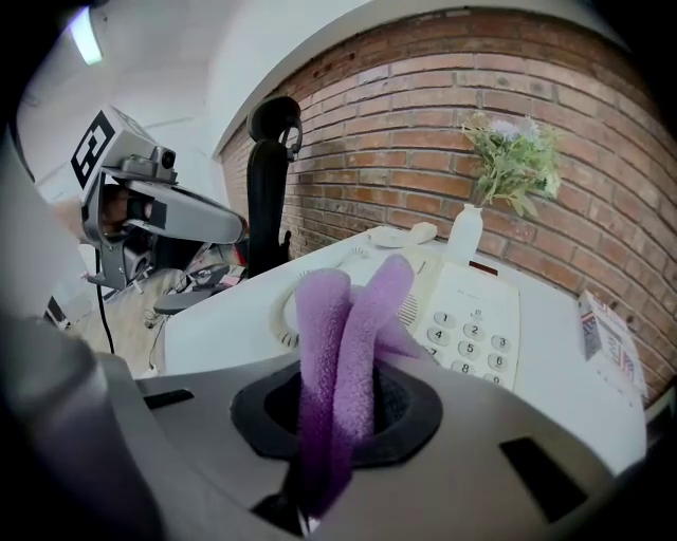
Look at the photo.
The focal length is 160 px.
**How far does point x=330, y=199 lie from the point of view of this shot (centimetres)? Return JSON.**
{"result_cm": 64.9}

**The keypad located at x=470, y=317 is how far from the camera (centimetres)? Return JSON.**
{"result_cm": 12.1}

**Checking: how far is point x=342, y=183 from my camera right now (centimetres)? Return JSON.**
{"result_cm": 57.5}

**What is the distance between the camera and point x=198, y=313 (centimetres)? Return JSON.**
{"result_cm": 19.1}

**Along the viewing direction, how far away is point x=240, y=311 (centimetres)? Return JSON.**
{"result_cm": 20.0}

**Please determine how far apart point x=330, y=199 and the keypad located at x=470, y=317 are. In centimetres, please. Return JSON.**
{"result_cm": 65.1}

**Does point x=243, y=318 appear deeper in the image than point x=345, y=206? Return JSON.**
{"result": false}

